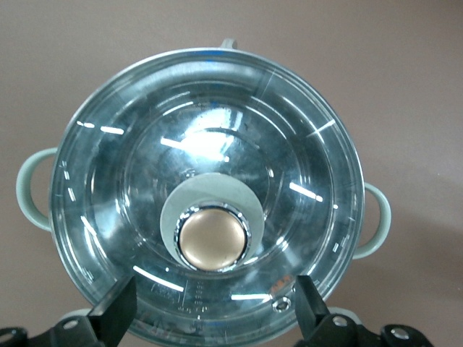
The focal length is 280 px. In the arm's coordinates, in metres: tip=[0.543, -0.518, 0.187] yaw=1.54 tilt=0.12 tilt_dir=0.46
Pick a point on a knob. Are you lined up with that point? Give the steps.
Knob: pixel (213, 238)
Where the gripper would land: (216, 277)
Gap right in the image ≈ -0.001 m
Gap up in the image ≈ 0.025 m
Image right, in the arm's axes = (cos(yaw), sin(yaw)) = (cos(1.54), sin(1.54)) = (0.031, 1.000)
Image up, in the arm's axes = (-sin(yaw), cos(yaw)) = (-1.000, 0.031)
Move = gap right × image right + gap up × image up = -0.001 × (0.031, 1.000) + 0.025 × (-1.000, 0.031) = (-0.025, 0.000) m
Target = tip + move = (0.543, -0.518) + (-0.025, 0.000) = (0.518, -0.518) m
Length of the move = √((-0.025)² + 0.000²) = 0.025 m
Lined up (within 0.02 m)? 0.025 ≥ 0.02, so no
